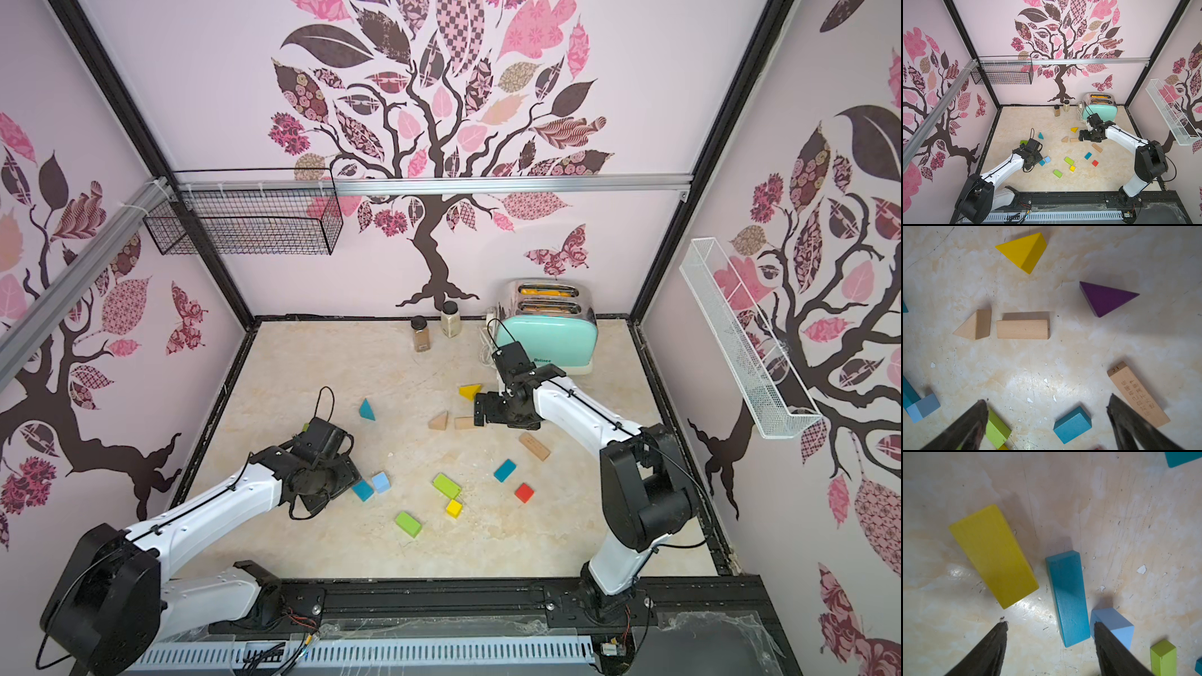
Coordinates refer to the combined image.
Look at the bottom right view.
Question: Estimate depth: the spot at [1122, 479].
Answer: Approx. 4.6 inches

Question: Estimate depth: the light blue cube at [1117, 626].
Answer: Approx. 5.0 inches

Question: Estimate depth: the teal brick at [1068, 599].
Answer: Approx. 4.6 inches

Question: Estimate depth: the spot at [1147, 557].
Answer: Approx. 5.9 inches

